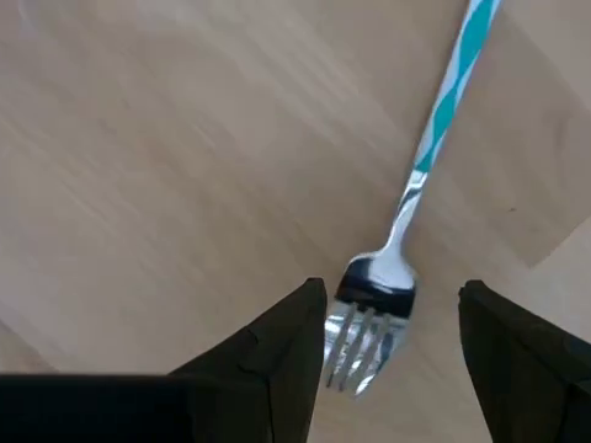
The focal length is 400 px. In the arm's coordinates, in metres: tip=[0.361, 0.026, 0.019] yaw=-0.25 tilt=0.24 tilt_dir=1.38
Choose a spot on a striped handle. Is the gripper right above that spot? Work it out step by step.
Striped handle: pixel (472, 23)
Where the gripper would land: (390, 279)
Gap right in the image ≈ 0.025 m
Gap up in the image ≈ 0.077 m
Image right, in the arm's axes = (cos(yaw), sin(yaw)) = (cos(-0.25), sin(-0.25)) = (0.969, -0.247)
Image up, in the arm's axes = (-sin(yaw), cos(yaw)) = (0.247, 0.969)
Move = gap right * image right + gap up * image up = 0.025 * (0.969, -0.247) + 0.077 * (0.247, 0.969) = (0.043, 0.068) m
Goal = tip + move = (0.361, 0.026) + (0.043, 0.068) = (0.404, 0.094) m
Distance to move = sqrt(0.043^2 + 0.068^2) = 0.080 m
Lined up (within 0.02 m)? 0.080 >= 0.02, so no
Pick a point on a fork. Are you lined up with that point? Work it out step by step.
Fork: pixel (368, 318)
Where the gripper would land: (390, 279)
Gap right in the image ≈ -0.006 m
Gap up in the image ≈ -0.012 m
Image right, in the arm's axes = (cos(yaw), sin(yaw)) = (cos(-0.25), sin(-0.25)) = (0.969, -0.247)
Image up, in the arm's axes = (-sin(yaw), cos(yaw)) = (0.247, 0.969)
Move = gap right * image right + gap up * image up = -0.006 * (0.969, -0.247) + (-0.012) * (0.247, 0.969) = (-0.009, -0.010) m
Goal = tip + move = (0.361, 0.026) + (-0.009, -0.010) = (0.352, 0.016) m
Distance to move = sqrt((-0.009)^2 + (-0.010)^2) = 0.013 m
Lined up (within 0.02 m)? 0.013 < 0.02, so yes
